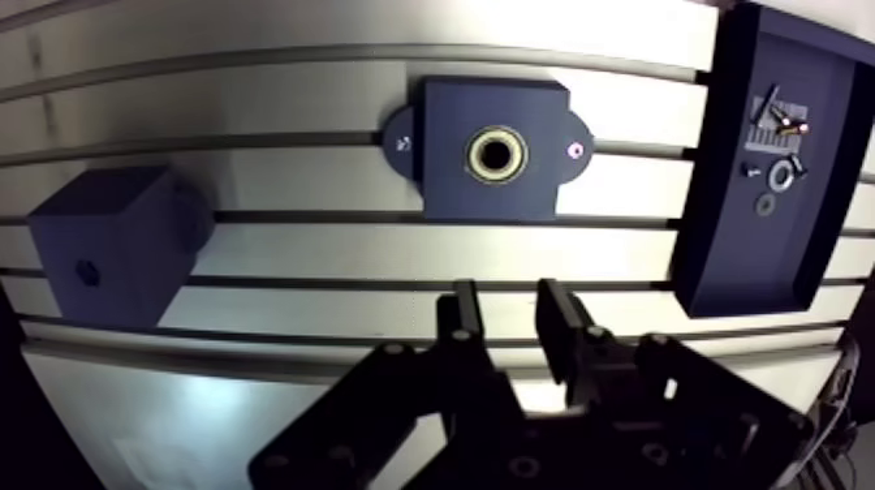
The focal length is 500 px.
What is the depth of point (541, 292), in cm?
17.0
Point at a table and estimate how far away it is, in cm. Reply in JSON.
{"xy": [261, 176], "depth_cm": 28.9}
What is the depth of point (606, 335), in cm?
13.5
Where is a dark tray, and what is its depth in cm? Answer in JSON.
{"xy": [762, 267], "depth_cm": 31.4}
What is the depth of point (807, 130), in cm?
24.8
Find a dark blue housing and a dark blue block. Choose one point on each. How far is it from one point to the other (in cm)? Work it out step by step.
Dark blue housing: pixel (456, 183), depth ≈ 26.3 cm
Dark blue block: pixel (110, 248), depth ≈ 23.1 cm
Offset in the image plane ≈ 18.8 cm
Depth offset = 26.3 − 23.1 = 3.2 cm
Distance = √(offset in the image plane² + depth offset²) = √(18.8² + 3.2²) = 19.1 cm
